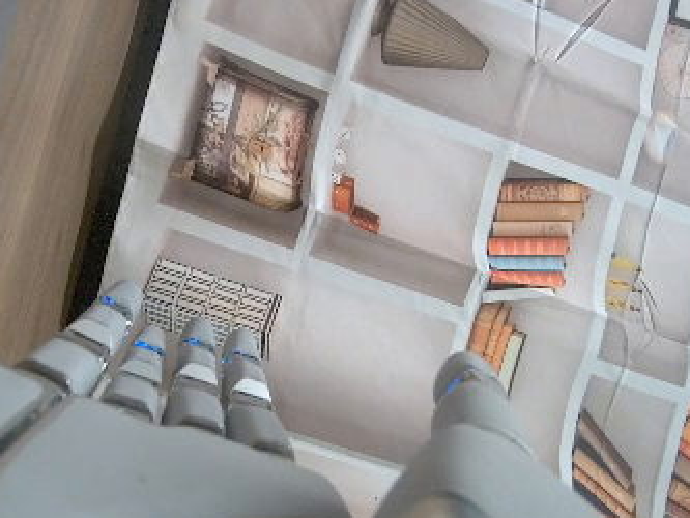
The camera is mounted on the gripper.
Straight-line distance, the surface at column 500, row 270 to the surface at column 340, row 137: 22.8cm.
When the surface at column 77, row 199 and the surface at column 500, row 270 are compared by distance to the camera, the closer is the surface at column 77, row 199.
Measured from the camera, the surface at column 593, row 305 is 58.8cm away.
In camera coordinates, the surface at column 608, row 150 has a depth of 61.5cm.
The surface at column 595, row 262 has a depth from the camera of 60.0cm.
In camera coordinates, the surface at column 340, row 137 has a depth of 52.3cm.
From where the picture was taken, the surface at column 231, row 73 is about 48.6cm away.
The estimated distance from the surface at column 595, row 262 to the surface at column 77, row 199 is 57.7cm.
